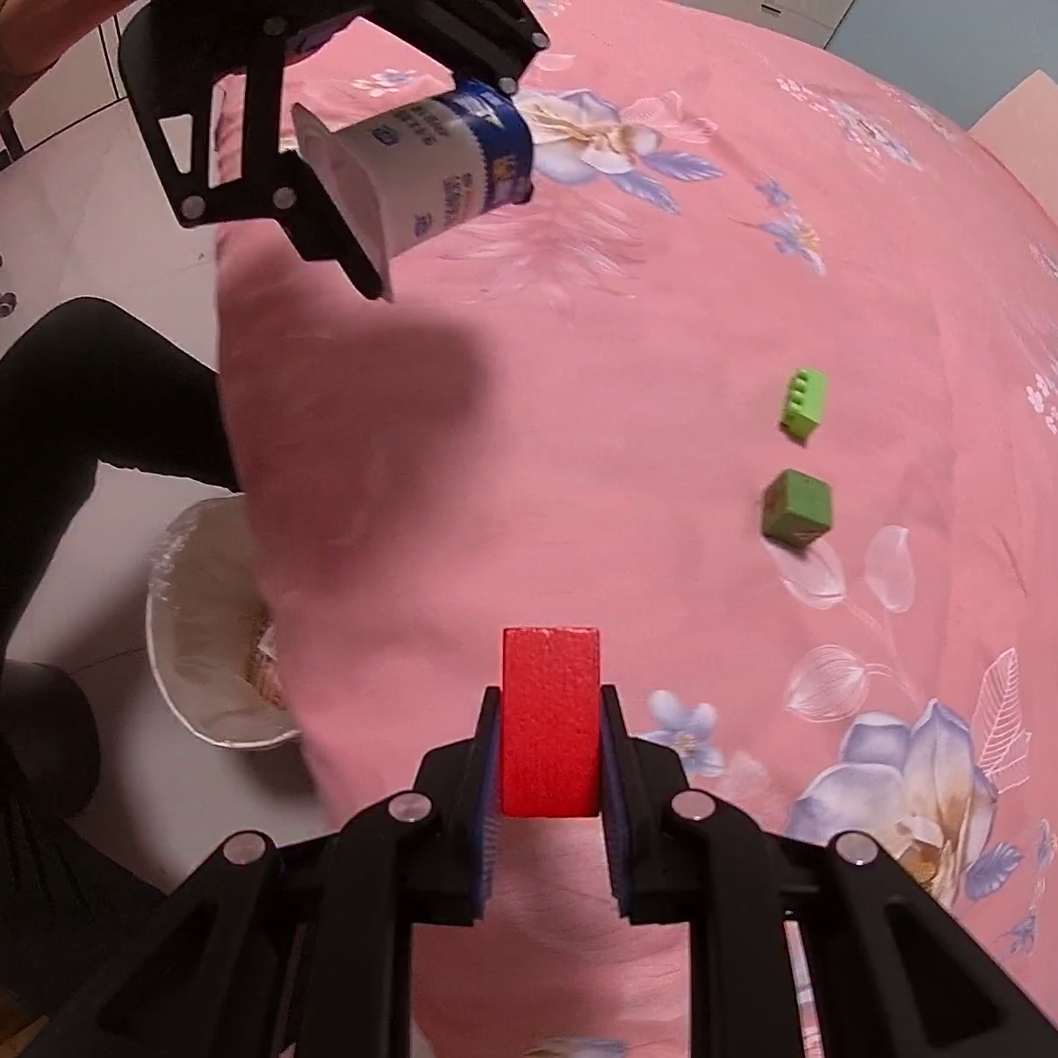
In a top-bottom mirrored copy of this photo, which side shows the green cube seen at (795, 501), right or left?
Right
Listing the red block seen at (551, 675) and the green cube seen at (795, 501) by position from left to right, someone accidentally reversed the order. Which ended up last, the green cube seen at (795, 501) or the red block seen at (551, 675)?
The red block
Moving the white trash bin seen at (205, 612) away from the photo's centre by pulling: which side is the puller on, right or left?
Left
Which is nearer to bumping into the bottom border of the picture: the green cube seen at (795, 501) or the red block seen at (551, 675)?
The red block
